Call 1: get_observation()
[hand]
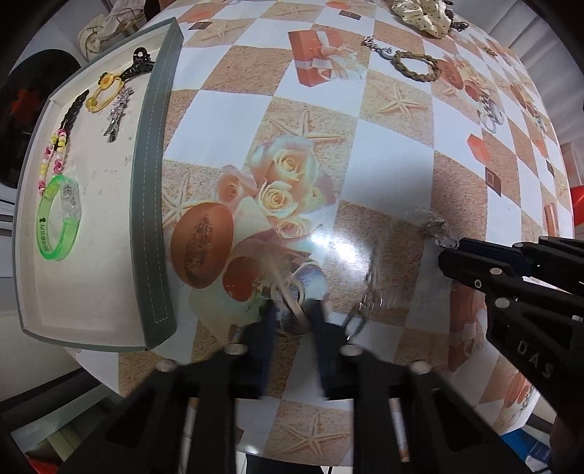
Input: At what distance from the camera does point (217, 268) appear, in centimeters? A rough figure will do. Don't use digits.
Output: Thirteen centimetres.
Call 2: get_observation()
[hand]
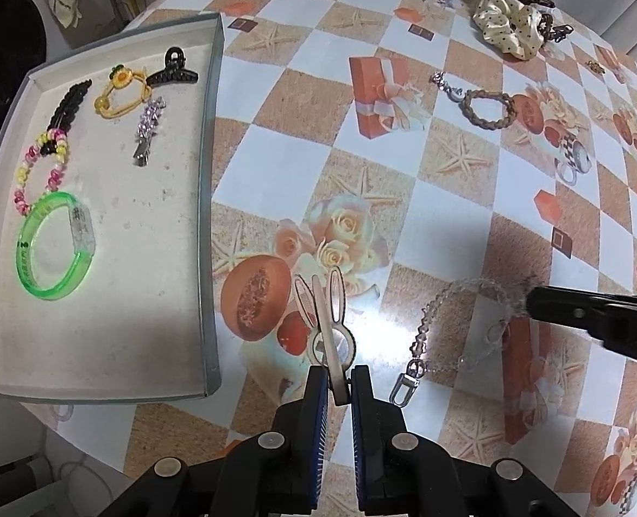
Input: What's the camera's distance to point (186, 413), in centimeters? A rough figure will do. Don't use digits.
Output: Eighteen centimetres.
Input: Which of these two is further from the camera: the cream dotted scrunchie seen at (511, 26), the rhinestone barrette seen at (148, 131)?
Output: The cream dotted scrunchie.
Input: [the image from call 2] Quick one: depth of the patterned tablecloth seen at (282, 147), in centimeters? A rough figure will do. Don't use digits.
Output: Twenty-three centimetres.
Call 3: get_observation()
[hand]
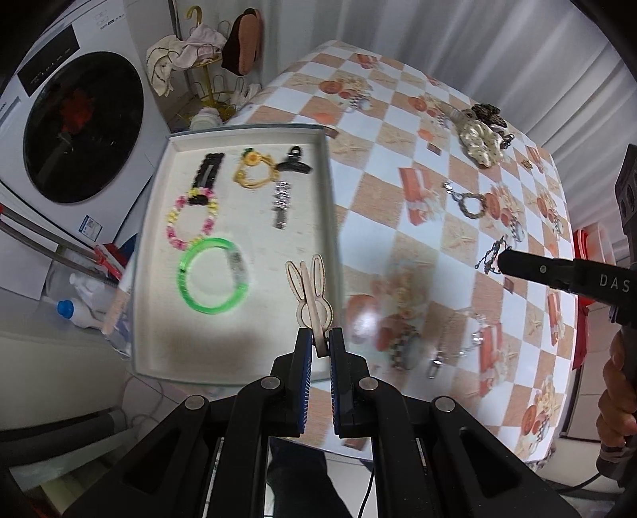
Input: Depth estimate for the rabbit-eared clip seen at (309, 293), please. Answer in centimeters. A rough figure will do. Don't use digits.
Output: Fourteen centimetres.
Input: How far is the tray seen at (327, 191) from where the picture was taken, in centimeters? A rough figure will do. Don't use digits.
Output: Twenty-seven centimetres.
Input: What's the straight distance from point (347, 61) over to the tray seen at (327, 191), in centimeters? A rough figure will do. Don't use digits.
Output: Forty-one centimetres.
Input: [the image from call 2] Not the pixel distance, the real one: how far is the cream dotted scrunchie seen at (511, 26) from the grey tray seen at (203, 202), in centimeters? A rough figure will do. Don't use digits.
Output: Thirty-seven centimetres.
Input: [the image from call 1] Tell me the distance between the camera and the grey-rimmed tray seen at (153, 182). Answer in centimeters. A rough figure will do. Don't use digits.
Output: Twelve centimetres.
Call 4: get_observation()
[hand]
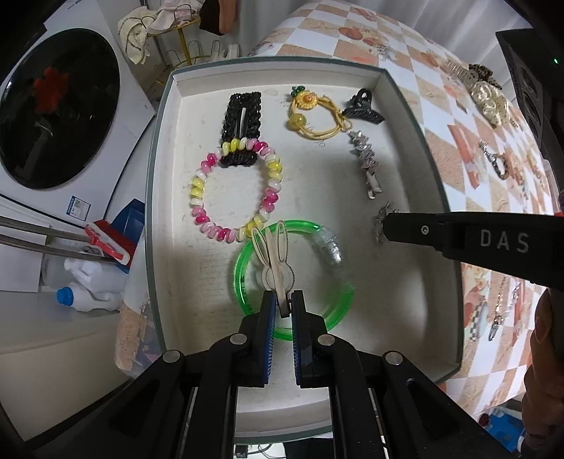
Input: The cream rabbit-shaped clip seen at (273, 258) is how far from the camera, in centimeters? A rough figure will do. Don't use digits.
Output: Thirteen centimetres.
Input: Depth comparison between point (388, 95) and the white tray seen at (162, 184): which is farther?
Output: Point (388, 95).
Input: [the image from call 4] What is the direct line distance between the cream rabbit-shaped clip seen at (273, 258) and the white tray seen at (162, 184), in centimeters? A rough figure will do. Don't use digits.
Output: Nine centimetres.
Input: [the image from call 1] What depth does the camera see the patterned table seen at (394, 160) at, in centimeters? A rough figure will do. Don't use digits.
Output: Fourteen centimetres.
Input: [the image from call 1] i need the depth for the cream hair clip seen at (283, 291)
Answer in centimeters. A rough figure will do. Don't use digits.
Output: Thirteen centimetres.
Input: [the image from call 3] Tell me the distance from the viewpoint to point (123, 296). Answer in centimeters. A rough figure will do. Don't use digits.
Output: Twenty-two centimetres.
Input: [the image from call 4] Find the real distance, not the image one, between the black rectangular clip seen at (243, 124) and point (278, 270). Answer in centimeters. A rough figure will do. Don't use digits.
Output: Eleven centimetres.
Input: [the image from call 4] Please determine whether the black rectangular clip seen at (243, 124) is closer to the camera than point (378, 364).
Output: No.
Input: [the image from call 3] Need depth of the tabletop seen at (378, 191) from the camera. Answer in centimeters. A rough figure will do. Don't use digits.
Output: Thirty centimetres.
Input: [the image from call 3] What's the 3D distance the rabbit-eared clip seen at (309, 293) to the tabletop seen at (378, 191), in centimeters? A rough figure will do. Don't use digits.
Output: Twenty-two centimetres.
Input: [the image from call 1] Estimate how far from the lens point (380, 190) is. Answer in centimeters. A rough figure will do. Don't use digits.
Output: Thirteen centimetres.
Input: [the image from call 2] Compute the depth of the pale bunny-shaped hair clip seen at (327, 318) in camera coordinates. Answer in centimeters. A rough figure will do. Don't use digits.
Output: Fourteen centimetres.
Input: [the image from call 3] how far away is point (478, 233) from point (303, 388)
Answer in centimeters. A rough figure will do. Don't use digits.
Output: Thirty-four centimetres.
